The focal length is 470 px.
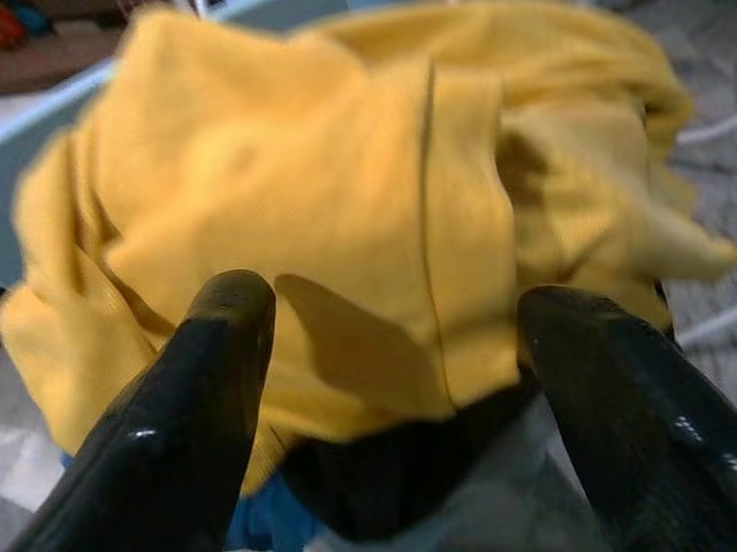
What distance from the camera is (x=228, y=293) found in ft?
0.286

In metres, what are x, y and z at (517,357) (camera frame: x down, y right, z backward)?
(0.020, 0.039, -0.125)

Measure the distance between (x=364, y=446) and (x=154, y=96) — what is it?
13.8cm

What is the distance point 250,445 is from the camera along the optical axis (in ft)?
0.279

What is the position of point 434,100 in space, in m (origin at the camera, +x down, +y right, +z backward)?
(-0.044, 0.015, -0.111)

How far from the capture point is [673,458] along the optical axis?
0.189ft

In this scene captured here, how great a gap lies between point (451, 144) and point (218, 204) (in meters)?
0.059

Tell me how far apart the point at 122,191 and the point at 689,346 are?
0.919 m

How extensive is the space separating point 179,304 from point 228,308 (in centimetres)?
5.9

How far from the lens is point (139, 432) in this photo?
0.056 metres

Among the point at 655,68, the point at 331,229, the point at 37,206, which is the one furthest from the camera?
the point at 655,68

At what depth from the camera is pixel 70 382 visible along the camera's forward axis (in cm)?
12.8

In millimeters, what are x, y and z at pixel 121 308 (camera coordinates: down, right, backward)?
(7, -70, -128)

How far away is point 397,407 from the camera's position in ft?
0.452

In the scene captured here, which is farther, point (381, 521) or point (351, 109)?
point (381, 521)

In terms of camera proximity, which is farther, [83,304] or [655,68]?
[655,68]

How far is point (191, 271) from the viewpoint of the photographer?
0.124m

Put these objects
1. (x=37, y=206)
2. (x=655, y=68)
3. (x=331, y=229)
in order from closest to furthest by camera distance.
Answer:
(x=331, y=229), (x=37, y=206), (x=655, y=68)

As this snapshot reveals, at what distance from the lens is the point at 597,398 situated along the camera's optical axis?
73mm

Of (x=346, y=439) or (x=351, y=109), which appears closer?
(x=351, y=109)

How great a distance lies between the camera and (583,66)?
21.8 cm

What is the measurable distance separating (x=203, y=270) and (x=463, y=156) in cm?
7.3

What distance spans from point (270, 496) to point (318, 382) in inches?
3.06
